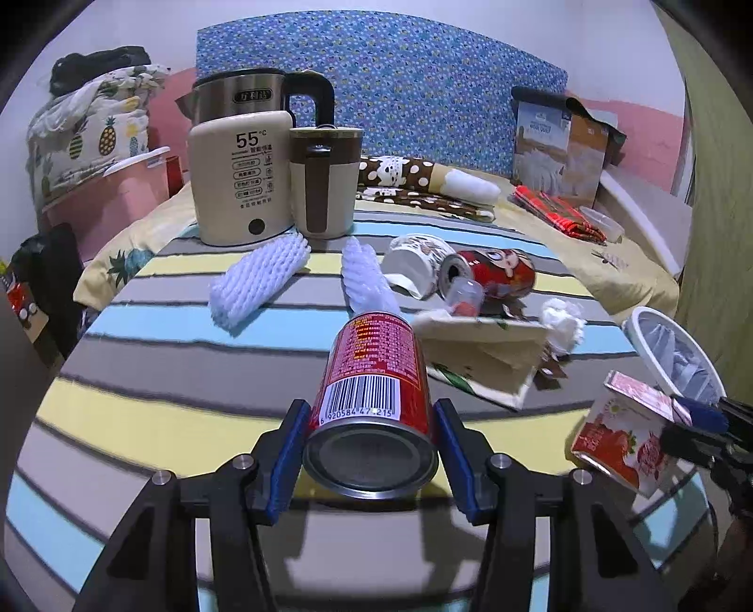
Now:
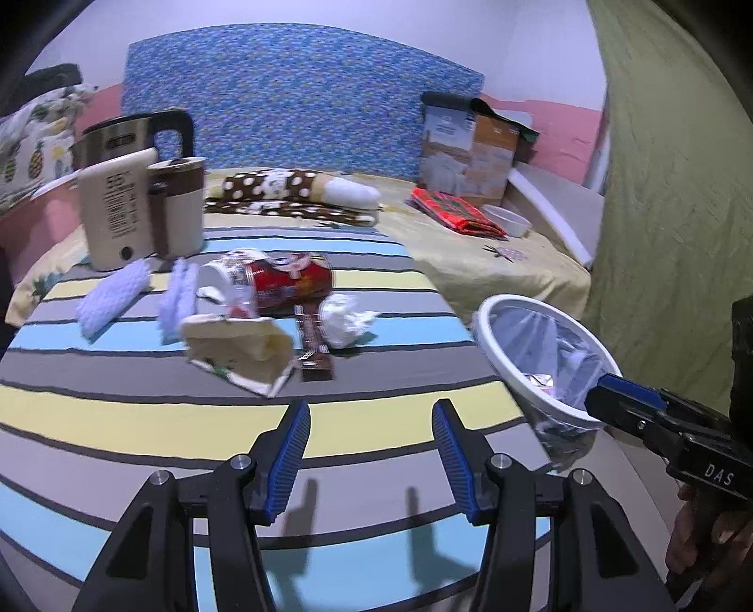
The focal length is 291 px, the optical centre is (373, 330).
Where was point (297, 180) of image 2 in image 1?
[414, 168]
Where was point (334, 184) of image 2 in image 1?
[456, 176]
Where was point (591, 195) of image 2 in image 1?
[678, 202]
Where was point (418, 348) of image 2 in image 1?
[607, 357]
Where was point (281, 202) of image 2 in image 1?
[397, 190]
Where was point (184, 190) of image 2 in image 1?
[343, 160]
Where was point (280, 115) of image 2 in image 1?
[372, 103]
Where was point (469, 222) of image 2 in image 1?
[577, 225]
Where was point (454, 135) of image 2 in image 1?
[550, 133]
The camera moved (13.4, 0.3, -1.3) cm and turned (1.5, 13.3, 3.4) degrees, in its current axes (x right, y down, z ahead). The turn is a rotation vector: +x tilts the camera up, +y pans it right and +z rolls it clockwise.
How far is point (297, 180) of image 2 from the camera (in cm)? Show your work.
In image 1: (414, 168)
Lens distortion: too large to triangulate
Depth ≈ 71.1 cm
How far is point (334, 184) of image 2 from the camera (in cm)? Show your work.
In image 1: (456, 176)
Lens distortion: too large to triangulate
Depth ≈ 72.5 cm
